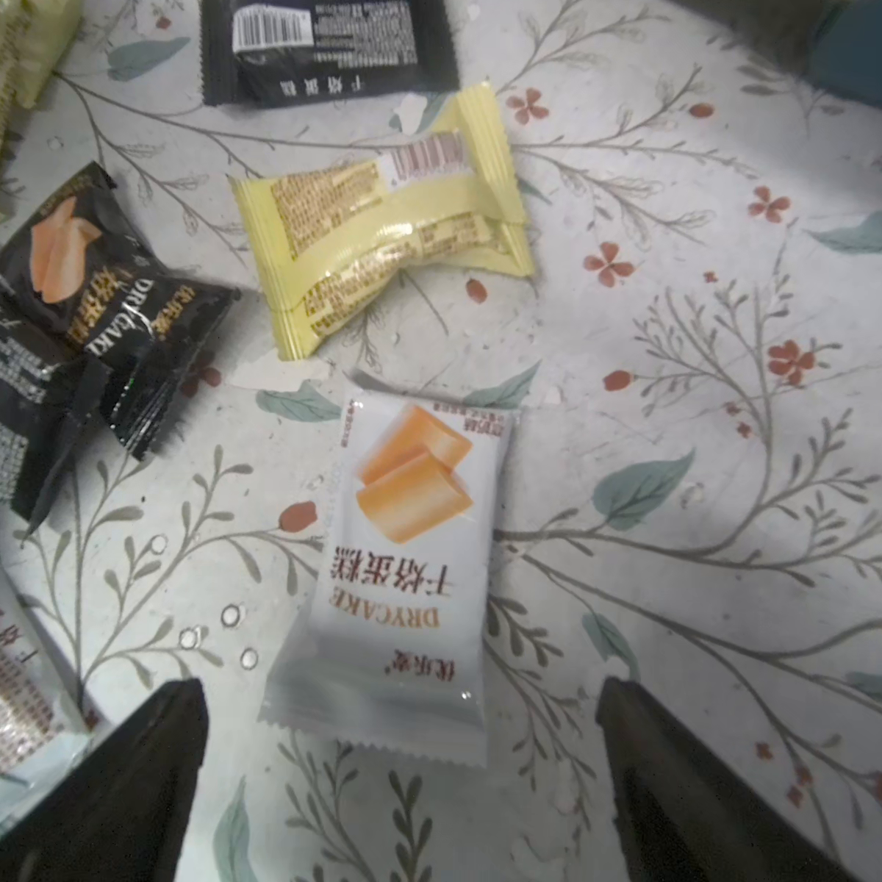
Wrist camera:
If the jaws kept going straight ahead, would they pass within 3.6 cm of the yellow crinkly packet at (428, 203)? (Y/N) -> N.
Describe the move, relative to the hand, that would put the fingertips at the black packet at (290, 53). Report lengths in cm. -> Left 3.8 cm, then up 12.0 cm, then forward 13.6 cm.
my fingertips and the white packet at (373, 678): how far apart (cm)? -> 3.0 cm.
